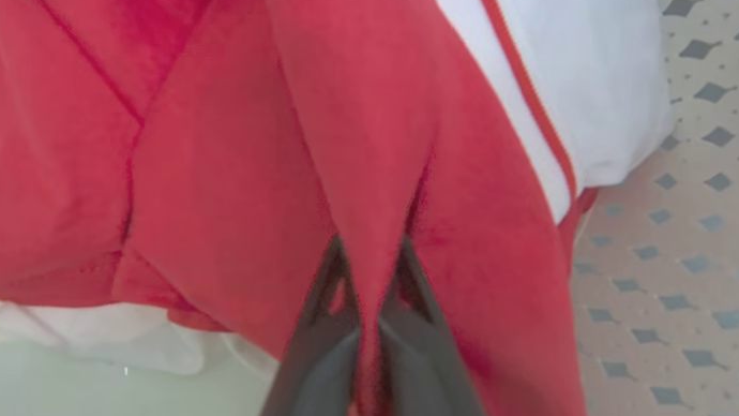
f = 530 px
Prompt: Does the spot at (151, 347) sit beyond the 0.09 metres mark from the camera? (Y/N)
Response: Y

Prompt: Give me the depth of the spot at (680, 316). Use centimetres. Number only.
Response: 11.6

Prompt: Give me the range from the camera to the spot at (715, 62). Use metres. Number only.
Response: 0.122

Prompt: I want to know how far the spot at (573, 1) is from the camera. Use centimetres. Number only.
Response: 10.8

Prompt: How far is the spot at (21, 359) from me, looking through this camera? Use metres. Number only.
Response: 0.152

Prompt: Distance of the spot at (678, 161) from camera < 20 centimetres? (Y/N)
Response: Y

